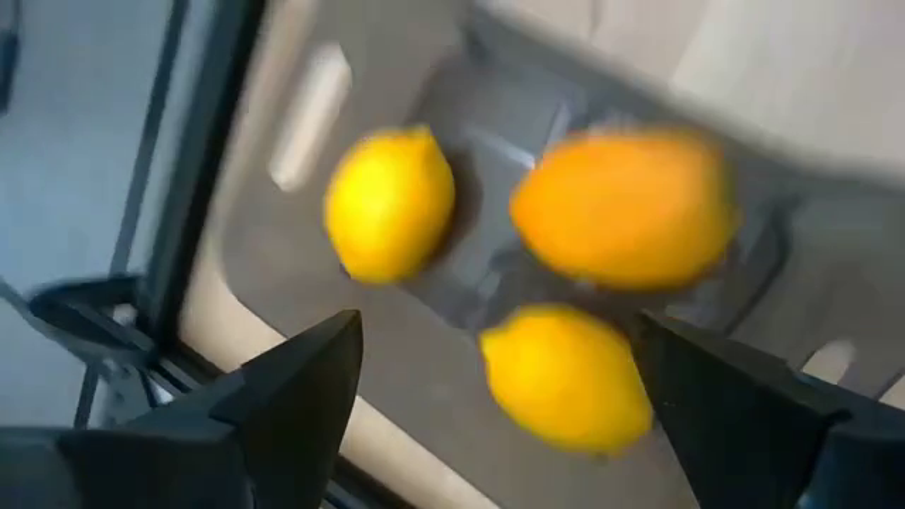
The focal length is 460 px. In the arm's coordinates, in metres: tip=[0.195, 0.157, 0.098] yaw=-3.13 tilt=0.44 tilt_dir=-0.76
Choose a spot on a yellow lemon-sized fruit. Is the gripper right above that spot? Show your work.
Yellow lemon-sized fruit: at (390, 191)
Spot straight below the gripper: (554, 289)
Offset right in the picture ≈ -0.058 m
Offset up in the picture ≈ 0.043 m
Picture right, in the arm's axes = (cos(yaw), sin(yaw)) = (cos(-3.13), sin(-3.13)) = (-1.000, -0.012)
Picture up, in the arm's axes = (-sin(yaw), cos(yaw)) = (0.012, -1.000)
Move = offset right * picture right + offset up * picture up = -0.058 * (-1.000, -0.012) + 0.043 * (0.012, -1.000) = (0.059, -0.042) m
Target = tip + move = (0.195, 0.157) + (0.059, -0.042) = (0.254, 0.115) m
Length of the move = sqrt(0.059^2 + (-0.042)^2) = 0.072 m
Lined up (within 0.02 m)? 0.072 >= 0.02, so no
